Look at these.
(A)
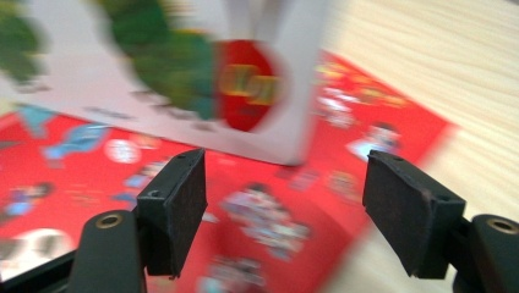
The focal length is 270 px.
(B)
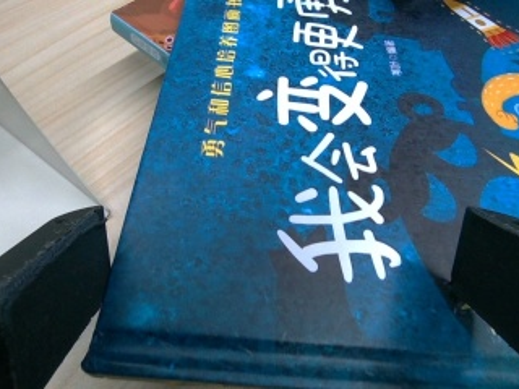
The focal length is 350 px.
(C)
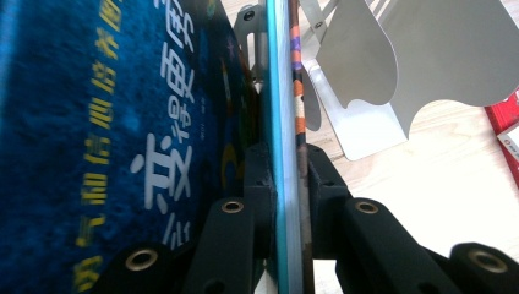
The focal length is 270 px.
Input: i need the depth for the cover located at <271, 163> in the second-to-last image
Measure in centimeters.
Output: 10.1
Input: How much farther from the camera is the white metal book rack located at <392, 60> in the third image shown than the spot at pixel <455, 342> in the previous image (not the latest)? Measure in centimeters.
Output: 12.6
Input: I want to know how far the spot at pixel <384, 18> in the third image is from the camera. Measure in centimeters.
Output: 29.5
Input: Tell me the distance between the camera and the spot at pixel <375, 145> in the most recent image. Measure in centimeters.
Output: 33.8
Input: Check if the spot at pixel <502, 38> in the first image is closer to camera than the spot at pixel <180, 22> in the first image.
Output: no
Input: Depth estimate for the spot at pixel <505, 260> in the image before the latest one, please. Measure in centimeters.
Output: 7.3
